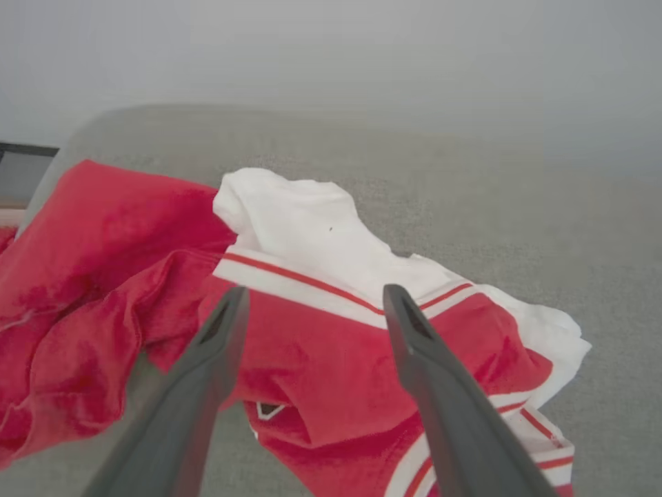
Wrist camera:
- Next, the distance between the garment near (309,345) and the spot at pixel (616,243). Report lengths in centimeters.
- I get 27.7 cm.
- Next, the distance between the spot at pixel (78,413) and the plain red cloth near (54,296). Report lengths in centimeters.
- I get 6.4 cm.
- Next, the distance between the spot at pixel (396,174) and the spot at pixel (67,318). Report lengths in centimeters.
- I get 24.2 cm.
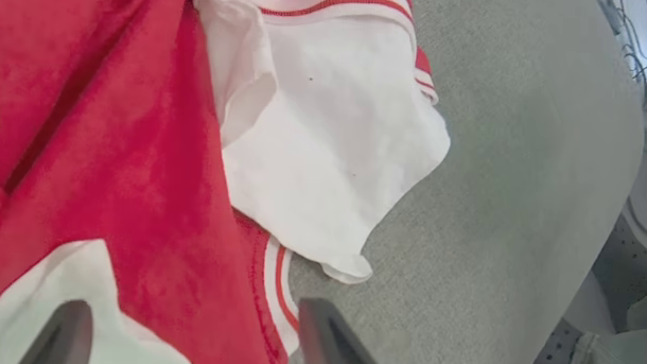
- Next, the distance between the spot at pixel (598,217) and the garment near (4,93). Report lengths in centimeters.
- I get 43.3 cm.
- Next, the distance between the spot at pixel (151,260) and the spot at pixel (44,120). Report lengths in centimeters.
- I get 5.7 cm.
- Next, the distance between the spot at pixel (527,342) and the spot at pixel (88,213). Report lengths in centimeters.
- I get 28.9 cm.
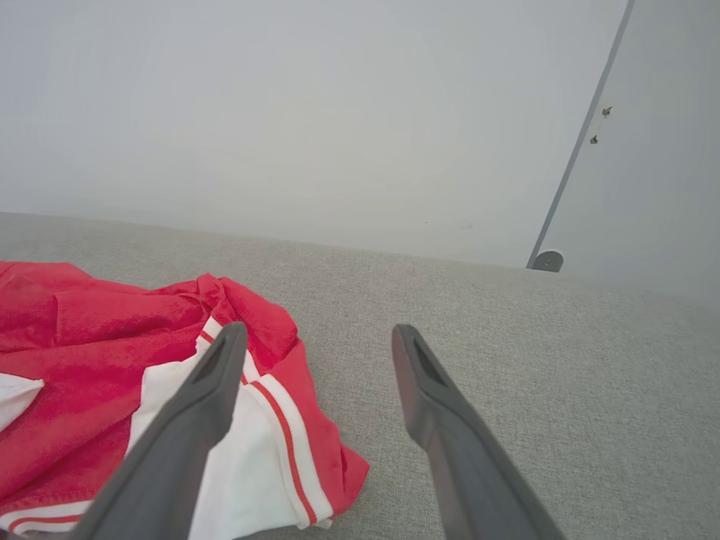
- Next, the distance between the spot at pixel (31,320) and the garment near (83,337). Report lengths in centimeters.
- I get 3.6 cm.
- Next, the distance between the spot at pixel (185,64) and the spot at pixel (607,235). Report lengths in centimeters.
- I get 68.5 cm.
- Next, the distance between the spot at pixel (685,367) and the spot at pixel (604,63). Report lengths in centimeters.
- I get 34.1 cm.
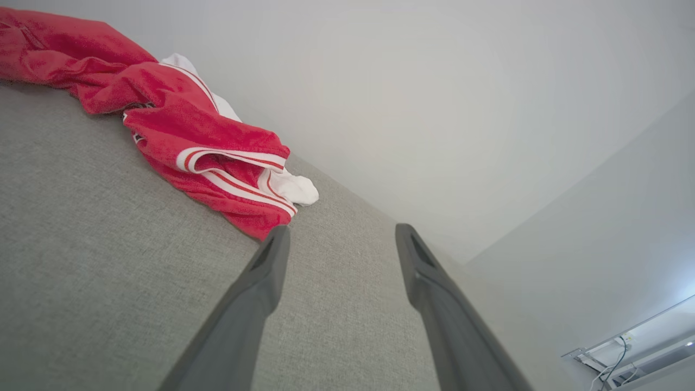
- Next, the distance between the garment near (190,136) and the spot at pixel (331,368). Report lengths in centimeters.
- I get 22.5 cm.
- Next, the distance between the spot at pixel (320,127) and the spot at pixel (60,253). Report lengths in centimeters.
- I get 49.1 cm.
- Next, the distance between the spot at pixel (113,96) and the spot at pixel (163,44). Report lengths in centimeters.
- I get 37.8 cm.
